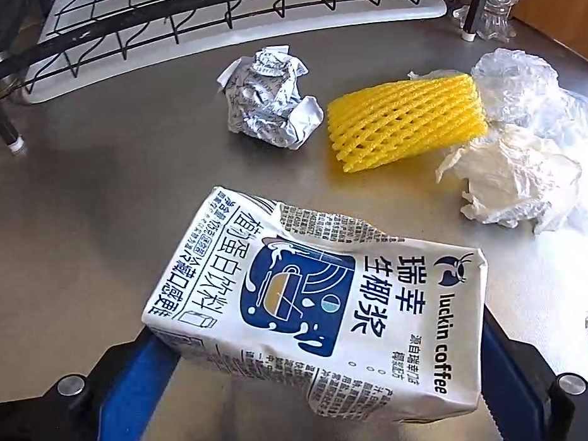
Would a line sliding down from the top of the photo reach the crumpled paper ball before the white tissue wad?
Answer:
Yes.
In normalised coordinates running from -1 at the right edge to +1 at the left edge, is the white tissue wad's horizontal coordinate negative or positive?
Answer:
Negative.
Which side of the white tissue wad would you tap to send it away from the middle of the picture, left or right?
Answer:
Left.
